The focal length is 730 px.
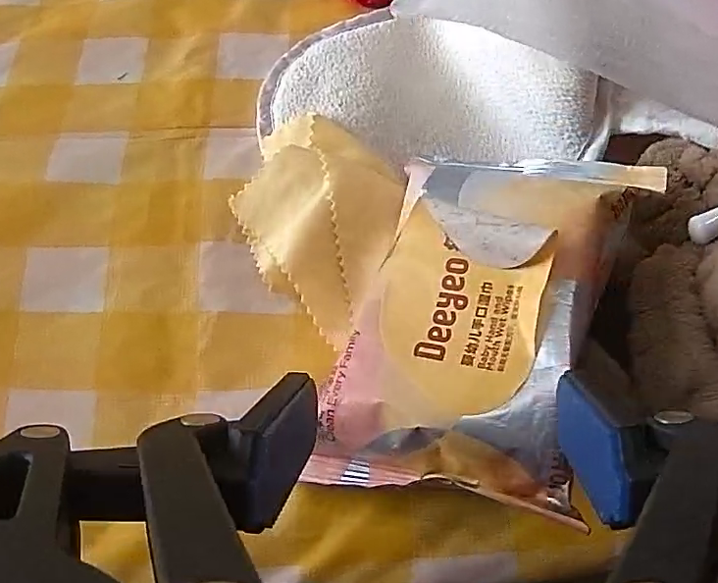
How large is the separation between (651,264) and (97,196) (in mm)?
195

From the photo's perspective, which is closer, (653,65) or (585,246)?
(585,246)

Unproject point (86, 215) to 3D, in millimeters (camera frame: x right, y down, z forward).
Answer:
(-101, -26, 257)

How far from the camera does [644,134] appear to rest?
24.3cm

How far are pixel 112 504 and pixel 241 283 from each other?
0.156 metres

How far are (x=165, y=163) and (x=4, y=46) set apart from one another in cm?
11.7

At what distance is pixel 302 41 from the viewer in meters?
0.304

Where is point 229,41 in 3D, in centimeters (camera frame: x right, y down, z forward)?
(-5.9, -10.9, 30.8)

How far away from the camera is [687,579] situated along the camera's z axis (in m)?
0.064

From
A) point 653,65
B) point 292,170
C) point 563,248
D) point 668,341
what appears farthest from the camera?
point 292,170

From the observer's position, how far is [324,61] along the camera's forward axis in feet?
0.943

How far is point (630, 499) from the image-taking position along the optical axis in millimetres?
96

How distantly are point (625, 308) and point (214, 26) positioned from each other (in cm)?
22.0

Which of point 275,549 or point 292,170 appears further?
point 292,170

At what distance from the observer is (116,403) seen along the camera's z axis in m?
0.222

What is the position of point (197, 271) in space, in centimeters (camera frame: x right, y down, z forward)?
(-5.6, -0.6, 24.8)

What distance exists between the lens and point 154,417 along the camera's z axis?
0.220 metres

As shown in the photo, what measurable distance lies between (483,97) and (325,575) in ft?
0.616

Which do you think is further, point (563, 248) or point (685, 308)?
point (685, 308)

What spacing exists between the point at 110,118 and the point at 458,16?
0.148m

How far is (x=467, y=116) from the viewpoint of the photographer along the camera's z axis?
0.281 meters

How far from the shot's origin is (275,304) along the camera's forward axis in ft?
0.798

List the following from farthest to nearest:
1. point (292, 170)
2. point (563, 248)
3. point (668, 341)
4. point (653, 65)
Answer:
point (292, 170), point (653, 65), point (668, 341), point (563, 248)
